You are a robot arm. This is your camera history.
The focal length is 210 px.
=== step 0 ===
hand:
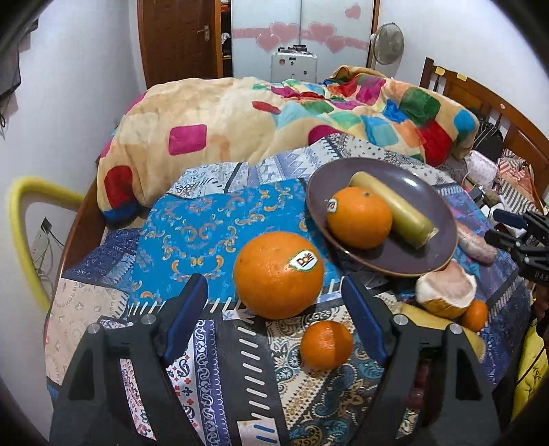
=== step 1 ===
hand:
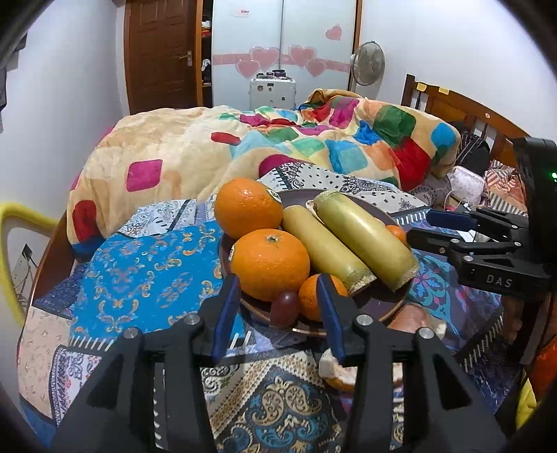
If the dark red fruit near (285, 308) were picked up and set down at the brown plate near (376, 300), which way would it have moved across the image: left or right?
Right
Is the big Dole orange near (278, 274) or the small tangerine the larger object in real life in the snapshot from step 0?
The big Dole orange
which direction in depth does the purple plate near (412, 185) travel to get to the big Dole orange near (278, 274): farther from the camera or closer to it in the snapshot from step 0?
Closer
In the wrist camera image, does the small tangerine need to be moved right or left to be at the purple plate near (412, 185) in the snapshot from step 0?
Right
